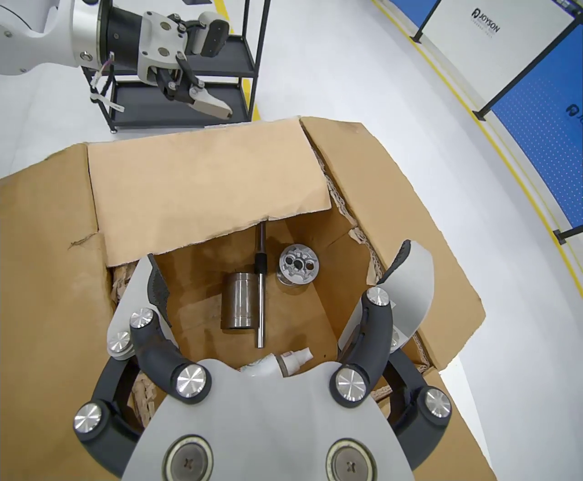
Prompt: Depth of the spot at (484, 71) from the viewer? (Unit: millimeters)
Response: 1975

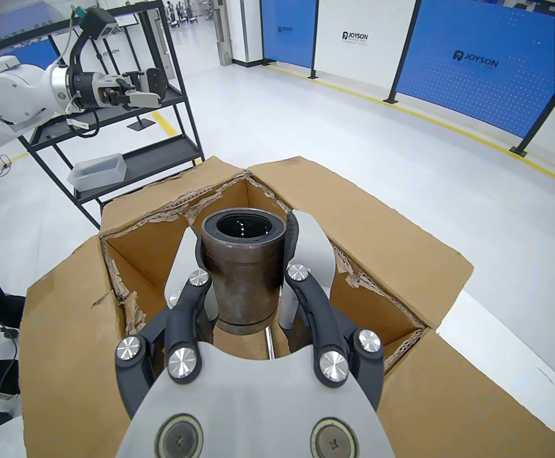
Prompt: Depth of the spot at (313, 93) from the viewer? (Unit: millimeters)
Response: 2771

